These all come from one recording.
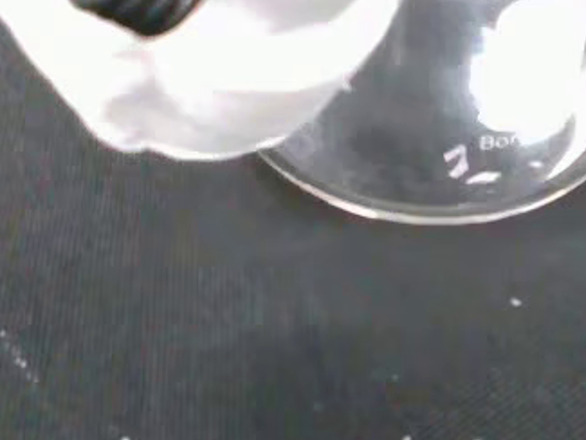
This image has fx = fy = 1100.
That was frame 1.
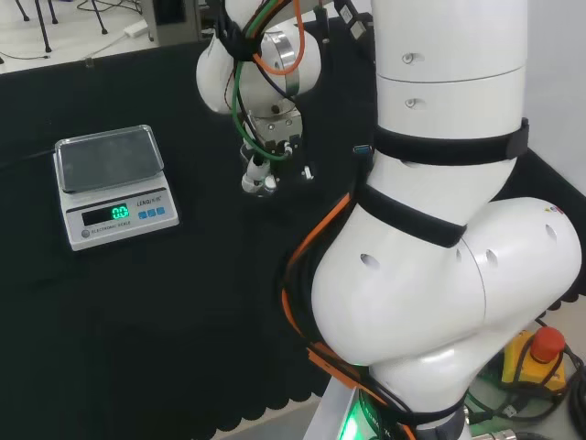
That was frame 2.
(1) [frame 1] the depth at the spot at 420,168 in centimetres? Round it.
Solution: From where the picture was taken, the spot at 420,168 is about 15 centimeters away.
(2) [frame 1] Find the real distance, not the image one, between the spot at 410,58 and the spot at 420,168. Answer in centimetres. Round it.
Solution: As the crow flies, the spot at 410,58 to the spot at 420,168 is 2 centimeters.
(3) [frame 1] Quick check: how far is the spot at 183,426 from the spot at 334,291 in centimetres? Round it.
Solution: From the spot at 183,426 to the spot at 334,291 it is 3 centimeters.
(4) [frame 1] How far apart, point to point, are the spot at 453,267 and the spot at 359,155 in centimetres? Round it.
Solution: A string stretched from the spot at 453,267 to the spot at 359,155 would measure 2 centimeters.
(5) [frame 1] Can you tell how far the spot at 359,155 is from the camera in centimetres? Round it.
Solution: Seen from the camera, the spot at 359,155 lies at a depth of 15 centimeters.
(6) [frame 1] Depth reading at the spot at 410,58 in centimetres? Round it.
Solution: The spot at 410,58 is at a depth of 13 centimeters.
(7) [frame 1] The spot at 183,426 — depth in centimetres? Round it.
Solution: The camera sees the spot at 183,426 at a depth of 13 centimeters.
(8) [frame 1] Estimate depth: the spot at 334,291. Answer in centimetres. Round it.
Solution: The distance between the camera and the spot at 334,291 comes out to 14 centimeters.
